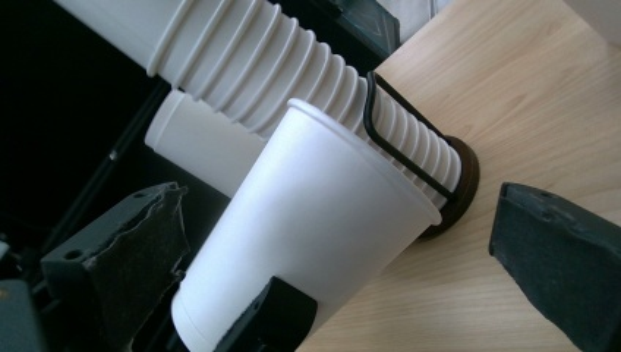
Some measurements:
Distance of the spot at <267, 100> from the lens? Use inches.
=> Approximately 8.1 inches
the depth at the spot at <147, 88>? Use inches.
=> Approximately 49.0 inches
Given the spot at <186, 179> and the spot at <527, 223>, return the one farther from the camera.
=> The spot at <186, 179>
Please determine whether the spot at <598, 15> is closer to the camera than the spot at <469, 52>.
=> Yes
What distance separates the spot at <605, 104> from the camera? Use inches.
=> Approximately 8.5 inches
